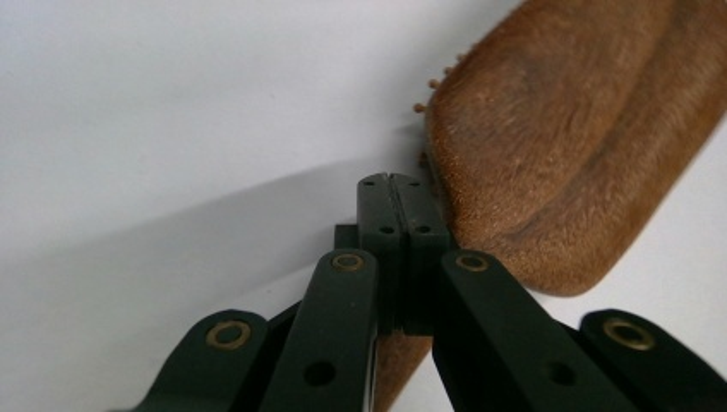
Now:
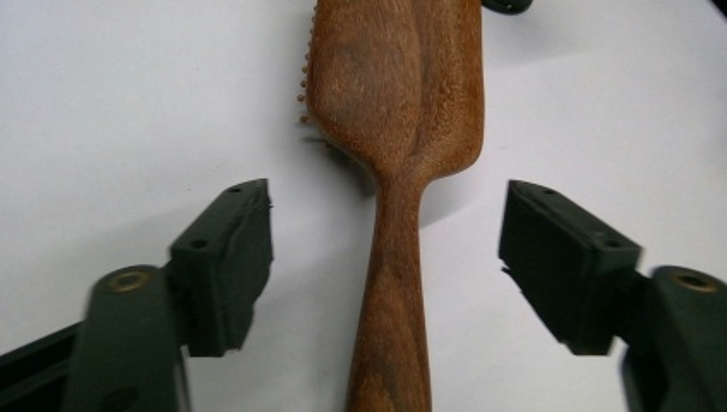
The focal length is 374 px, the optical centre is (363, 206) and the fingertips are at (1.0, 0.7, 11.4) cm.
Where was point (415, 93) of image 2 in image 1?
[569, 170]
